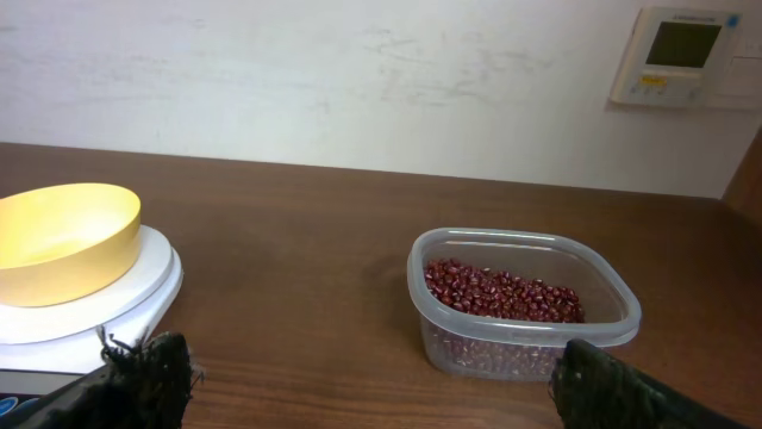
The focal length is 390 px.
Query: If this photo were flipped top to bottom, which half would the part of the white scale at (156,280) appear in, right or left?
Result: left
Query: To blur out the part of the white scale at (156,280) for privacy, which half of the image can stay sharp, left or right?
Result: right
